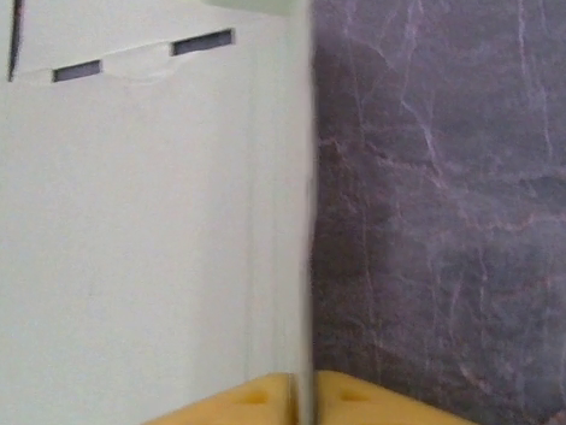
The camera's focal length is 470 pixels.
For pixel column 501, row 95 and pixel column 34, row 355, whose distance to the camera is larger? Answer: pixel column 34, row 355
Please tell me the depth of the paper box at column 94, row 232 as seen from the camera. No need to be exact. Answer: 13 cm
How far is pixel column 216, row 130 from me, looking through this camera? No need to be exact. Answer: 13 cm
